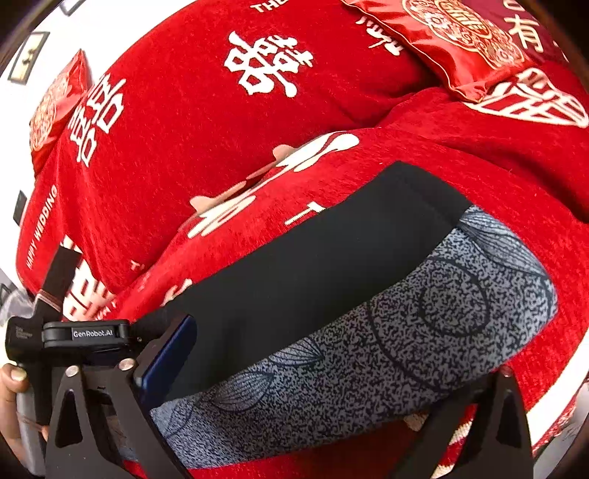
The camera is separated from the spot at pixel (318, 374) by 0.091 m.
Between the spot at pixel (191, 72) and the spot at pixel (305, 315), the more distant from the lens is the spot at pixel (191, 72).
Of the spot at pixel (229, 357) and the spot at pixel (235, 243), the one nearer the lens is the spot at pixel (229, 357).
Measured in 3D, the distance from the spot at pixel (322, 339) to the spot at pixel (191, 72) is 0.522 m.
Measured from the camera, the farther of the spot at pixel (322, 339) and the spot at pixel (179, 212) is the spot at pixel (179, 212).
